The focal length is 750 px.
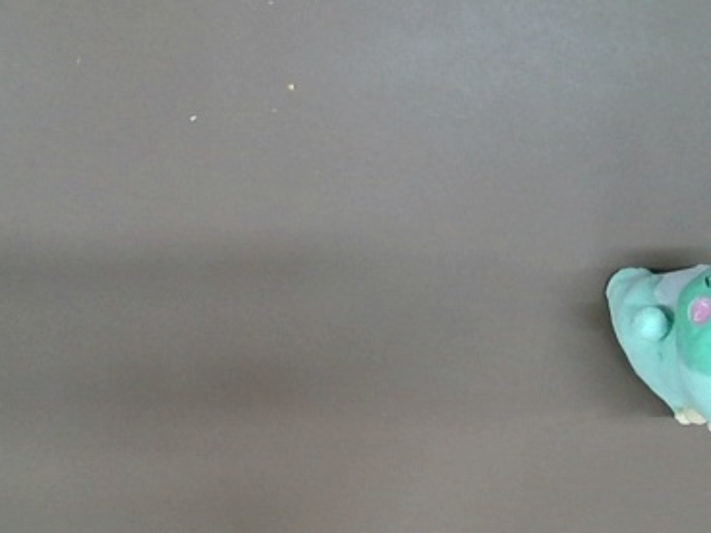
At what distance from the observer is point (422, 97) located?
22.80 inches

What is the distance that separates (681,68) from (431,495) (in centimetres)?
39.3

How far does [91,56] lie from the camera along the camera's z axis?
580mm

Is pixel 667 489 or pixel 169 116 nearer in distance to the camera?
pixel 169 116

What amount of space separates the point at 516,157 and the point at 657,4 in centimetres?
14.7

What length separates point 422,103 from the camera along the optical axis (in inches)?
22.82

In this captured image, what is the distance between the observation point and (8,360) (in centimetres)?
62.6

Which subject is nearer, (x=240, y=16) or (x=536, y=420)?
(x=240, y=16)

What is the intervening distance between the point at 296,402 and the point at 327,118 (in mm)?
234

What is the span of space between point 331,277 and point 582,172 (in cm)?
21.1

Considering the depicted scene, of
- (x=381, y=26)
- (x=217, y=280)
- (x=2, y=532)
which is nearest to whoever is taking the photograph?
(x=381, y=26)

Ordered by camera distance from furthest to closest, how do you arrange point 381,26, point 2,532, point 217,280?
point 2,532, point 217,280, point 381,26

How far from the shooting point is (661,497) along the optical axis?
629 mm

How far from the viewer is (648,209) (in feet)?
1.929

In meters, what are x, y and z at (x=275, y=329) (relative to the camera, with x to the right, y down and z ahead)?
(-0.066, 0.052, 0.614)

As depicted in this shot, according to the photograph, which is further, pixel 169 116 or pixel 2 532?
pixel 2 532

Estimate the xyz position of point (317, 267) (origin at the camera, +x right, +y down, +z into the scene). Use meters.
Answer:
(-0.031, 0.001, 0.604)

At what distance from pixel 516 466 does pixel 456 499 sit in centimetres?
5.9

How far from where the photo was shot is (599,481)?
628mm

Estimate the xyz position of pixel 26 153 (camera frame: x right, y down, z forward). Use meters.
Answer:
(-0.263, -0.090, 0.595)

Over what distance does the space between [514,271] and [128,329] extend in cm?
32.0

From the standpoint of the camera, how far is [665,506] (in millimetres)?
631

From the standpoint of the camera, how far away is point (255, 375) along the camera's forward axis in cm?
62.2
